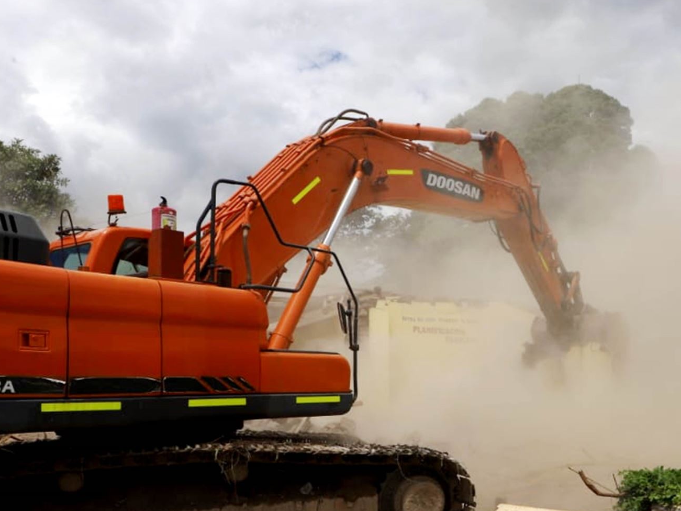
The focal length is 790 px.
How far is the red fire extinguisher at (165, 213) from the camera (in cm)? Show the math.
Edge pixels: (163, 196), (163, 229)
Actual size: about 23.2 cm
Size in the image = 229 - 196 = 33 px
Depth = focal length * actual size / size in the image = 790 * 23.2 / 33 = 555.4 cm
